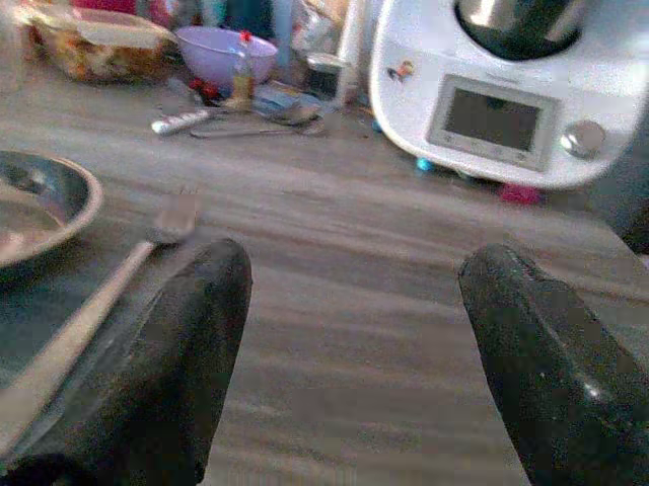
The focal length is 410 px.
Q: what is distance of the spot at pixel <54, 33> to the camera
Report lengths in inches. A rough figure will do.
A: 18in
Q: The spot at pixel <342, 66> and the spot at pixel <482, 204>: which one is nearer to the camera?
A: The spot at pixel <482, 204>
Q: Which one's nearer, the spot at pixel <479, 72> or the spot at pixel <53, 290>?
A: The spot at pixel <53, 290>
